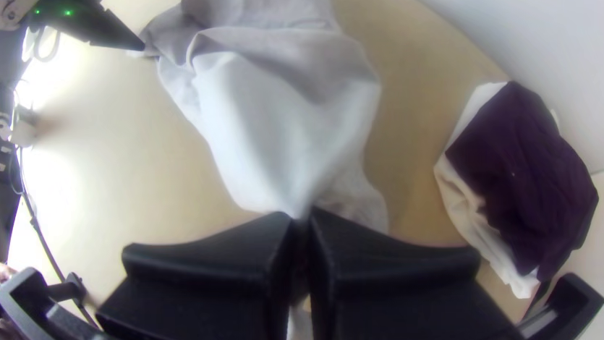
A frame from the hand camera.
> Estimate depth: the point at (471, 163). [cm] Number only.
23.2
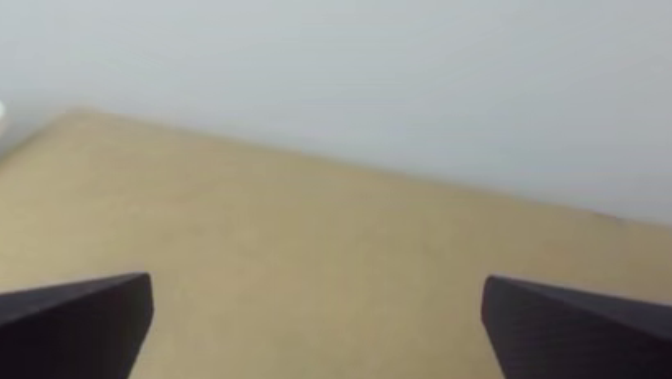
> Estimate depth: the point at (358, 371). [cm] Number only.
29.4
